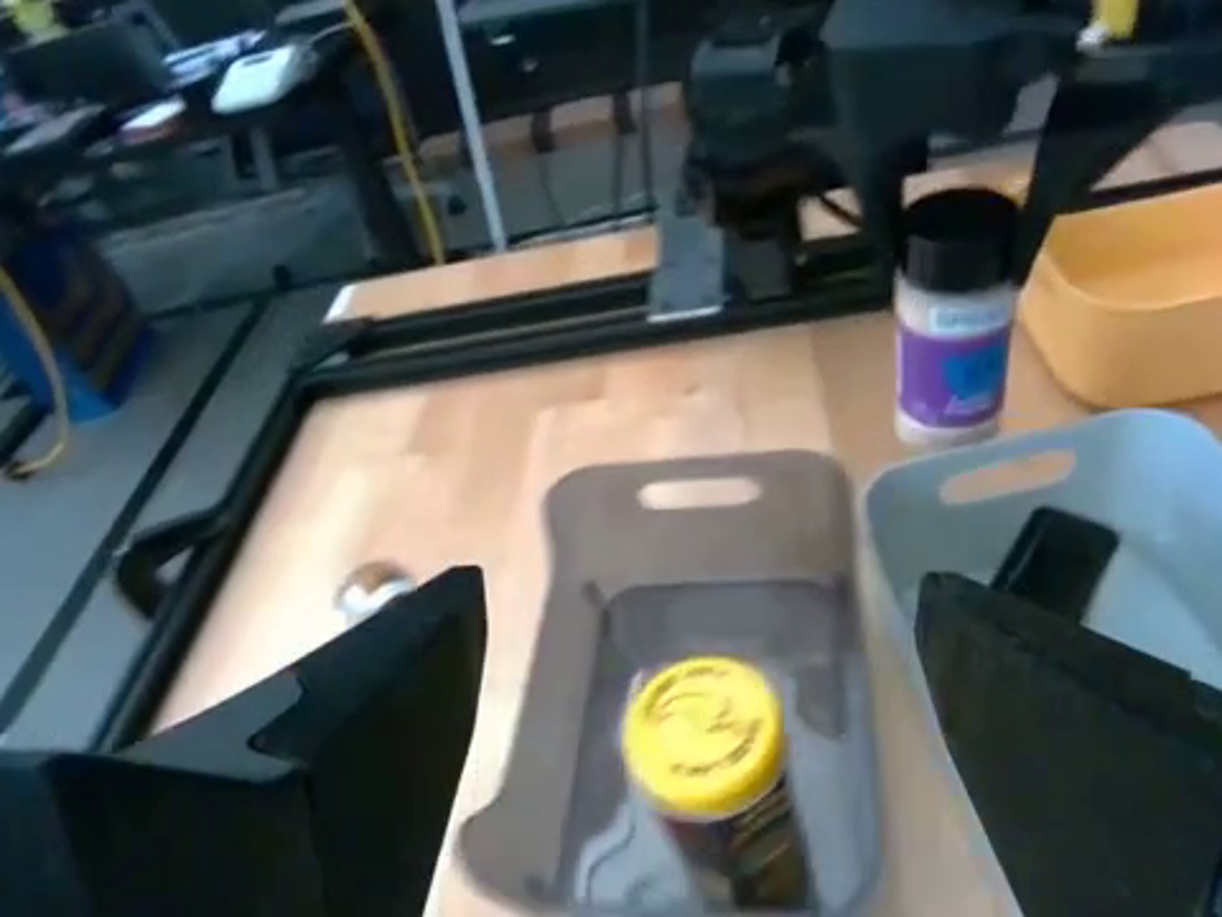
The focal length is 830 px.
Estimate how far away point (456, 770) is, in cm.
9.2
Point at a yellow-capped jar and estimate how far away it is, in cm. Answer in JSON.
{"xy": [706, 739], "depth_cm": 24.7}
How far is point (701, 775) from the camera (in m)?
0.241
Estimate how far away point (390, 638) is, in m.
0.081
